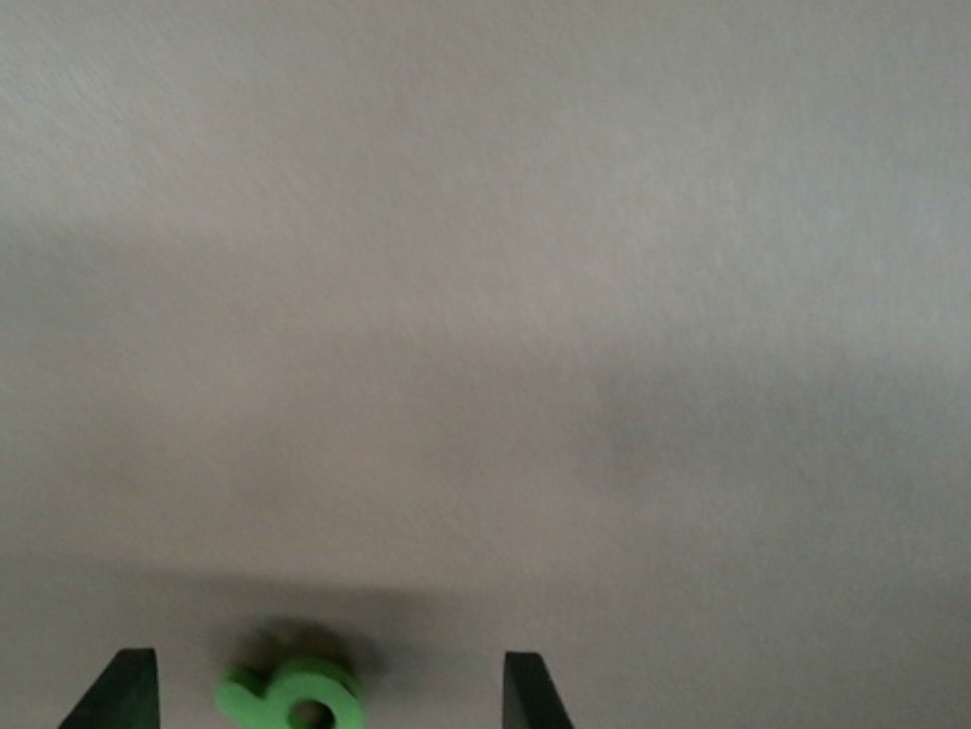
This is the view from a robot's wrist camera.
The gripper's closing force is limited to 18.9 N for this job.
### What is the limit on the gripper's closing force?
18.9 N

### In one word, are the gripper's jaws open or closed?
Open

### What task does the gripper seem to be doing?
It seems to be lining up to pick up a small object lying between its jaws.

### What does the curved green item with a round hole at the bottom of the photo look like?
It looks like a toy letter or number.

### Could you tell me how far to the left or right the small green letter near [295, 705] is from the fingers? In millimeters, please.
8 mm to the left

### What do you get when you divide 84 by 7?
Dividing 84 by 7 gives 12.

